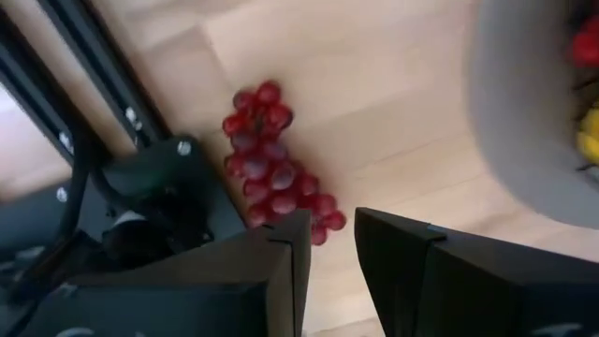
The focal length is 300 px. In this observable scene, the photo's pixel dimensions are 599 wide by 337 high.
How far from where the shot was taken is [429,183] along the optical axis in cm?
26.5

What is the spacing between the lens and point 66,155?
0.695 ft

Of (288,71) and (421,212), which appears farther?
(421,212)

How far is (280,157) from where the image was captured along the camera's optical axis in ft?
0.706

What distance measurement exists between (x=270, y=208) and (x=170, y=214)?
0.070 meters

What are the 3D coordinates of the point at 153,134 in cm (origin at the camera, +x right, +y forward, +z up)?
(-10.5, 21.2, 2.6)

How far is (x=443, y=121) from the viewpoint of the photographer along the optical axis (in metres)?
0.239

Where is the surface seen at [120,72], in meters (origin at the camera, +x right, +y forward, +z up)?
(-0.118, 0.195, 0.064)

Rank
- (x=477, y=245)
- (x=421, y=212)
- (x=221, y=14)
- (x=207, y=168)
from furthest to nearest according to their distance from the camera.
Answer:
(x=421, y=212), (x=207, y=168), (x=221, y=14), (x=477, y=245)

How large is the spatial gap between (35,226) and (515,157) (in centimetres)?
39.7

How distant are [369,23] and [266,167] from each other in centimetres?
12.0

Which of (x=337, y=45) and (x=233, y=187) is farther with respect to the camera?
(x=233, y=187)

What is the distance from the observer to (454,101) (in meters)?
0.233

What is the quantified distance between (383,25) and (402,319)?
19.2cm

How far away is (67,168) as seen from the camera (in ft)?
0.766

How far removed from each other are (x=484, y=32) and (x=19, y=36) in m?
0.306

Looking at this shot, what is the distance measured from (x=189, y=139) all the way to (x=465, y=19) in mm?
208

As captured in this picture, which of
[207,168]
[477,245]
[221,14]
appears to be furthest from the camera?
[207,168]

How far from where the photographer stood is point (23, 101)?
196mm

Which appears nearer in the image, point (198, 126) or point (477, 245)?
point (477, 245)

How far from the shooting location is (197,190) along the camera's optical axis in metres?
0.228

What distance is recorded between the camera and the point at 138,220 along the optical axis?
198 mm

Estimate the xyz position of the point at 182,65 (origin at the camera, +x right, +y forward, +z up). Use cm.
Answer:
(-8.3, 21.0, 7.3)
